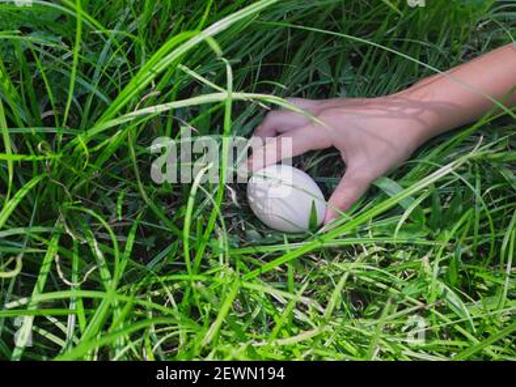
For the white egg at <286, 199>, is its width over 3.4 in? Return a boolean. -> False
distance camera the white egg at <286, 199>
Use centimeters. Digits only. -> 70.8
